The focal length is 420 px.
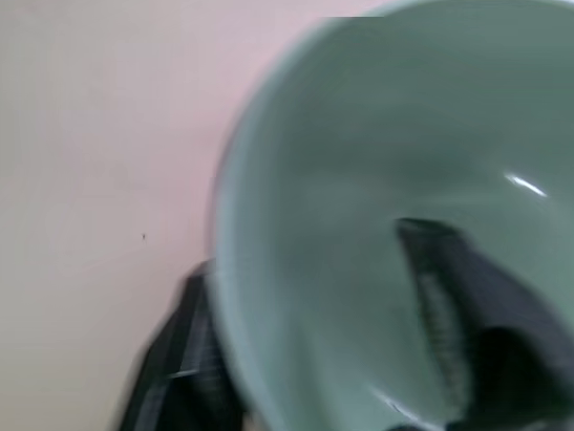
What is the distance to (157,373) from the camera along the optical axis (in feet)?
0.210

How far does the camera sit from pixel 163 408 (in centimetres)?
6.1

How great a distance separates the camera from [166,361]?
2.57 inches

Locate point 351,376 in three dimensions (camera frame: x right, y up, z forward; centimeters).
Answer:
(1.6, -4.0, 10.2)

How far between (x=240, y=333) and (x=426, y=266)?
38mm

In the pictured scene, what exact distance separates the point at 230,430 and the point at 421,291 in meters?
0.044

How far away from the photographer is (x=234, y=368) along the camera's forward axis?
7.0 centimetres

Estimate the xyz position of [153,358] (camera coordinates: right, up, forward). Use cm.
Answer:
(-2.2, -2.3, 6.6)

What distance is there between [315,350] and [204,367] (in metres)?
0.040

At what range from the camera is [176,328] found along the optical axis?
69 mm

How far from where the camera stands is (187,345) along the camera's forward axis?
0.221ft

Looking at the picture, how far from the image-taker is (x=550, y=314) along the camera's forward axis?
6.8 cm

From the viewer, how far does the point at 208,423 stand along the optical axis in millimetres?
66

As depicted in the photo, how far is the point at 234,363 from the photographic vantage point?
0.230 feet

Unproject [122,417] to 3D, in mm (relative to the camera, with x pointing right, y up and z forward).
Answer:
(-25, -31, 61)
